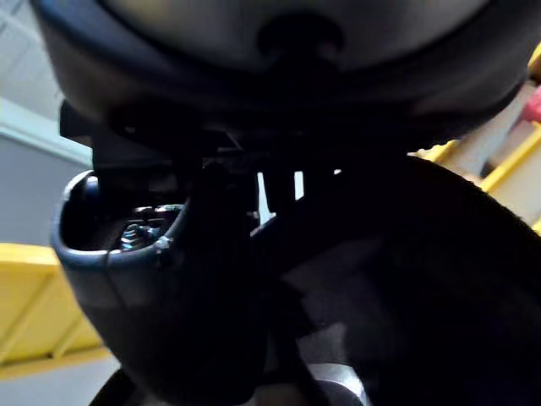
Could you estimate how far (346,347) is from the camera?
6.5 centimetres

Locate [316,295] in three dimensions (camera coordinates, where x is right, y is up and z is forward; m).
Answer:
(0.011, -0.023, 0.066)

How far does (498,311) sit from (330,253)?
5.6cm

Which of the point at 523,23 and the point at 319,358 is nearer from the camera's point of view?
the point at 523,23

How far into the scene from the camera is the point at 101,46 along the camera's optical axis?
1.51 inches

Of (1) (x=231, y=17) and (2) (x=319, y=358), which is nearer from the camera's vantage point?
(1) (x=231, y=17)

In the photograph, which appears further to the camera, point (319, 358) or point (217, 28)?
point (319, 358)

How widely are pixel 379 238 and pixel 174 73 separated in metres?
0.06

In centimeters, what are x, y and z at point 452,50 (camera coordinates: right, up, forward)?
(2.8, 2.5, 4.0)

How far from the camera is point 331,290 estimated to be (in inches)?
2.60

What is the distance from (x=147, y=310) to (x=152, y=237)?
0.039 ft

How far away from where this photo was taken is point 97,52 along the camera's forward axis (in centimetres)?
3.9

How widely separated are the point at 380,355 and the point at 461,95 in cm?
6.1

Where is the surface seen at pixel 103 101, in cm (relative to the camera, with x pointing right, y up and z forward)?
(-3.1, 1.9, 4.6)

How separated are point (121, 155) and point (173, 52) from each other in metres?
0.03

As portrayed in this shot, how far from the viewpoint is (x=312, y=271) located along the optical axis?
0.07 metres

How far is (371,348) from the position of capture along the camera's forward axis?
0.07m

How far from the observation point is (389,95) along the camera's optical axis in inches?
1.74

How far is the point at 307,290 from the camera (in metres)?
0.07

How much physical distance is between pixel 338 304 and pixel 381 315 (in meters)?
0.01

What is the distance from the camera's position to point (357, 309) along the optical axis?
0.07 meters
